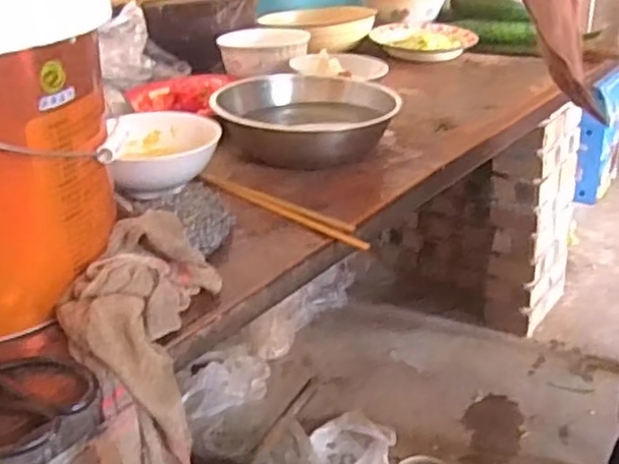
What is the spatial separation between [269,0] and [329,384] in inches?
32.13

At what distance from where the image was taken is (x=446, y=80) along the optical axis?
124.2cm

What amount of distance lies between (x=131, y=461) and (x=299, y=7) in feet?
3.738

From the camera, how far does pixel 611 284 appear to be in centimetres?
190.4

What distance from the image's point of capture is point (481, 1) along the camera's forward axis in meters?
1.466

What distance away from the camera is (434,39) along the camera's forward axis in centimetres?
134.9

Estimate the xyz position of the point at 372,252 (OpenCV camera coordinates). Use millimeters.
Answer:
(166, 55, 1830)

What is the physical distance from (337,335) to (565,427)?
529 millimetres

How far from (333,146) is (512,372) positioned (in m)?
0.845

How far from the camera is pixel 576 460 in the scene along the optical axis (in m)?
1.256

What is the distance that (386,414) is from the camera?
1388mm

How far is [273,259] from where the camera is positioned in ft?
2.207

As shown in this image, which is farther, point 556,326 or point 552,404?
point 556,326

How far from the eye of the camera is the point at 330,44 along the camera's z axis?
50.90 inches

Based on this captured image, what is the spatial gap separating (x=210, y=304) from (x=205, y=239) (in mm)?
69

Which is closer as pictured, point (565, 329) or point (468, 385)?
point (468, 385)

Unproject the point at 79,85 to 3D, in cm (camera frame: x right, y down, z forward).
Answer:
(-17.5, -11.1, 53.4)

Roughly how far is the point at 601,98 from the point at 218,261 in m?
1.896

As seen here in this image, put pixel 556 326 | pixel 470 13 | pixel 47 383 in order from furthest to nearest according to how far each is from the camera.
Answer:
pixel 556 326, pixel 470 13, pixel 47 383

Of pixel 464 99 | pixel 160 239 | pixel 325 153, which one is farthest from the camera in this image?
pixel 464 99

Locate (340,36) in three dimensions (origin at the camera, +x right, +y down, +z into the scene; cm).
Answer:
(5.9, -37.1, 130.9)

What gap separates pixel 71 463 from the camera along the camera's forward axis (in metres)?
0.620

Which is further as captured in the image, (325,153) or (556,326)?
(556,326)
